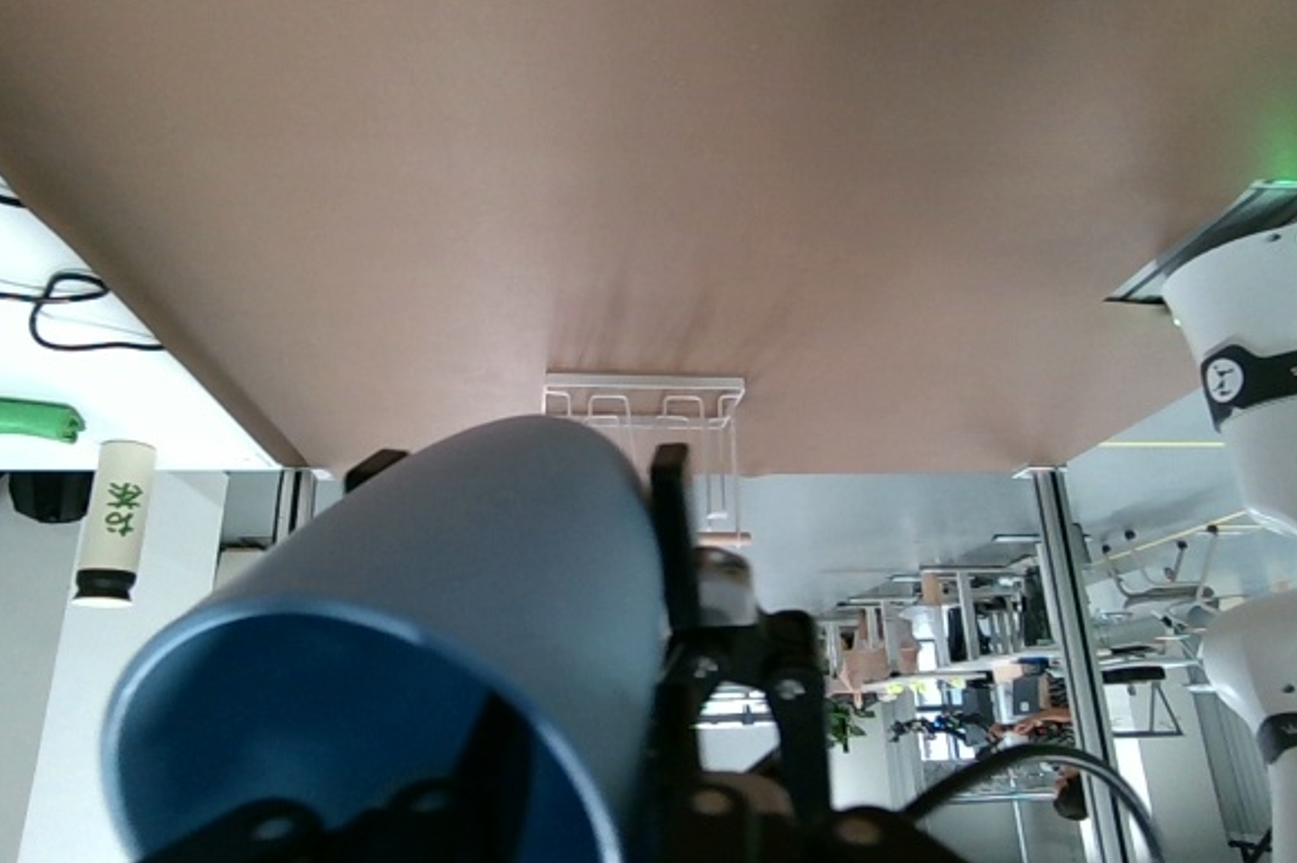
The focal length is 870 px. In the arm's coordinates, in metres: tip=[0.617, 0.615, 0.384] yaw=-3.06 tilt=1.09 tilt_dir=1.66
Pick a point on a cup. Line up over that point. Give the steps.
Cup: at (448, 622)
Going straight down, the gripper lands at: (593, 499)
Error right in the image ≈ -0.018 m
Error up in the image ≈ 0.050 m (as if seen from straight overhead; perspective puts the point's pixel below the landing spot)
Image right, in the arm's axes = (cos(yaw), sin(yaw)) = (cos(-3.06), sin(-3.06)) = (-0.997, -0.082)
Image up, in the arm's axes = (-sin(yaw), cos(yaw)) = (0.082, -0.997)
Move = error right × image right + error up × image up = -0.018 × (-0.997, -0.082) + 0.050 × (0.082, -0.997) = (0.022, -0.048) m
New position = tip + move = (0.617, 0.615) + (0.022, -0.048) = (0.639, 0.567) m
Length of the move = √(0.022² + (-0.048)²) = 0.053 m
Lined up before moving (within 0.02 m)? 0.053 ≥ 0.02, so no
